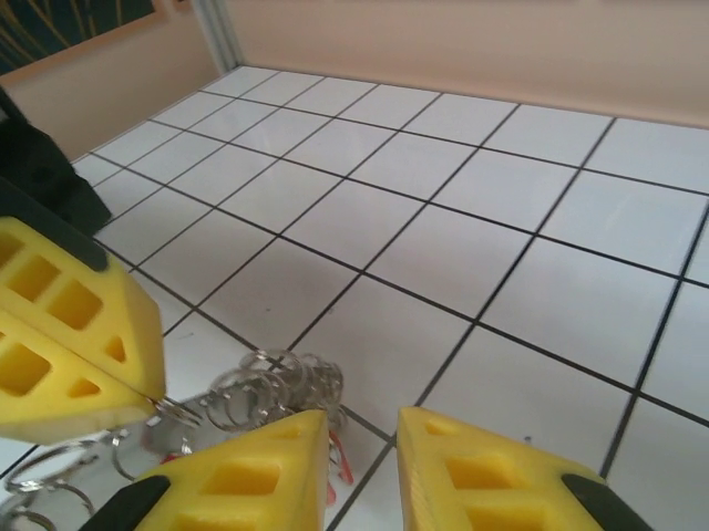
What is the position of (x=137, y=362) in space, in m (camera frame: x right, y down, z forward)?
(-0.056, 0.024, 0.112)

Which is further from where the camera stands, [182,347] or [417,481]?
[182,347]

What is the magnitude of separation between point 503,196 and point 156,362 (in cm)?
33.7

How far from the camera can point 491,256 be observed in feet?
1.118

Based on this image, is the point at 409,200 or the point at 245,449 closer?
the point at 245,449

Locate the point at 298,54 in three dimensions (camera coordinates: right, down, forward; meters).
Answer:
(-0.092, -0.356, 0.718)

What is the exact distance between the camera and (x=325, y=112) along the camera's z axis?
572mm

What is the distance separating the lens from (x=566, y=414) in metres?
0.245

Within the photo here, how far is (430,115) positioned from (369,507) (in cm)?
42.6

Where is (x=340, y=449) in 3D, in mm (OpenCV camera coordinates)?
(-8, 103, 250)

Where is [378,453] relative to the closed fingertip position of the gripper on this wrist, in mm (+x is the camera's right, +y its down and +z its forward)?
(12, 71, 157)

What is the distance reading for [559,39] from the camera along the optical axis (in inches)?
18.14

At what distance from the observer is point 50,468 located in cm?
28.3

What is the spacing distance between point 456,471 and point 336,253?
0.313 metres

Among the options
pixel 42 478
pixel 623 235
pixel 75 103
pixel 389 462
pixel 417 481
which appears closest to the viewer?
pixel 417 481

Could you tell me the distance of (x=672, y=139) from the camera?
39.7cm

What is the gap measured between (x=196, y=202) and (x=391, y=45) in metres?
0.346

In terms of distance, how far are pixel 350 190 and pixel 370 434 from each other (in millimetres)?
250

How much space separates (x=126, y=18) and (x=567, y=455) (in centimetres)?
81.3

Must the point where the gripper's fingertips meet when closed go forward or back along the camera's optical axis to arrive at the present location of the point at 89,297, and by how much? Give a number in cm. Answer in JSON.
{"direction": "forward", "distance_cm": 2.2}

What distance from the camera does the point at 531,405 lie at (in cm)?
25.3

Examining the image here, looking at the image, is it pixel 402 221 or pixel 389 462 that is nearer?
pixel 389 462

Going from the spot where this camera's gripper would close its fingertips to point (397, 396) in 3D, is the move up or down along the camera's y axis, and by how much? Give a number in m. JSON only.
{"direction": "down", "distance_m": 0.044}

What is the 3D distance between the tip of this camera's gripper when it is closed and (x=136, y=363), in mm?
62

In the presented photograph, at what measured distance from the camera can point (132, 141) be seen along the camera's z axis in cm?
62.5

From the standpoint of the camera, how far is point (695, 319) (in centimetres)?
27.1

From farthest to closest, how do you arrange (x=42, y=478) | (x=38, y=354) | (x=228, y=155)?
(x=228, y=155) → (x=42, y=478) → (x=38, y=354)
